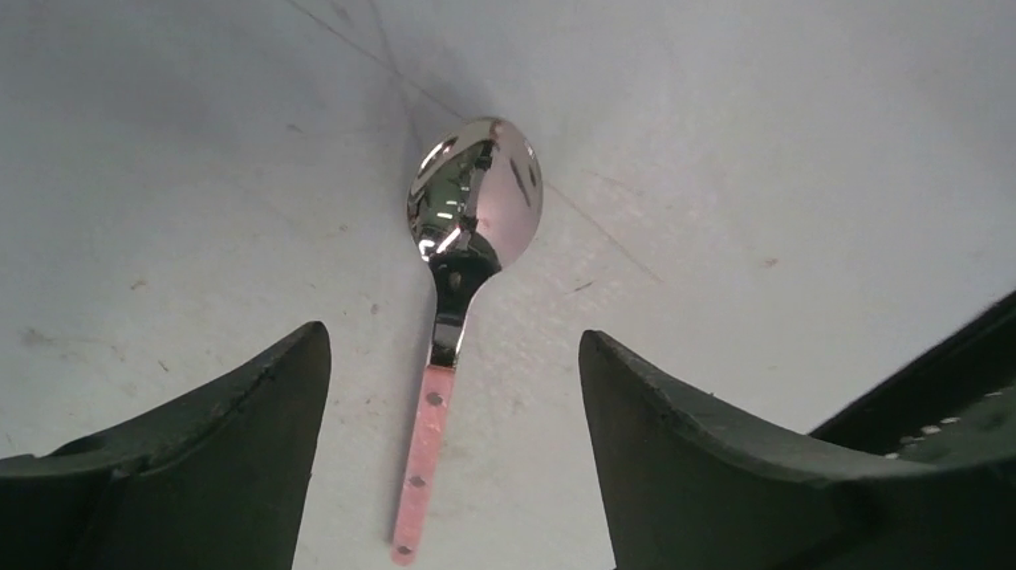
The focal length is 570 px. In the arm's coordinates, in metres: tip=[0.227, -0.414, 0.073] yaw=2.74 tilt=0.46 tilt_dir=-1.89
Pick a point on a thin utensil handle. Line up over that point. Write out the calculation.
Thin utensil handle: pixel (435, 390)
Where the gripper would land: (457, 274)
Gap right in the image ≈ -0.009 m
Gap up in the image ≈ -0.052 m
Image right, in the arm's axes = (cos(yaw), sin(yaw)) = (cos(2.74), sin(2.74)) = (-0.920, 0.391)
Image up, in the arm's axes = (-sin(yaw), cos(yaw)) = (-0.391, -0.920)
Move = gap right × image right + gap up × image up = -0.009 × (-0.920, 0.391) + (-0.052) × (-0.391, -0.920) = (0.029, 0.044) m
Target = tip + move = (0.227, -0.414) + (0.029, 0.044) = (0.256, -0.370) m
Distance to move = √(0.029² + 0.044²) = 0.053 m
Lined up already (within 0.02 m)? 0.053 ≥ 0.02, so no
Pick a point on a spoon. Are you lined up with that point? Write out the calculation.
Spoon: pixel (475, 198)
Where the gripper would land: (457, 274)
Gap right in the image ≈ 0.005 m
Gap up in the image ≈ 0.028 m
Image right, in the arm's axes = (cos(yaw), sin(yaw)) = (cos(2.74), sin(2.74)) = (-0.920, 0.391)
Image up, in the arm's axes = (-sin(yaw), cos(yaw)) = (-0.391, -0.920)
Move = gap right × image right + gap up × image up = 0.005 × (-0.920, 0.391) + 0.028 × (-0.391, -0.920) = (-0.016, -0.024) m
Target = tip + move = (0.227, -0.414) + (-0.016, -0.024) = (0.211, -0.438) m
Distance to move = √((-0.016)² + (-0.024)²) = 0.029 m
Lined up (within 0.02 m)? 0.029 ≥ 0.02, so no
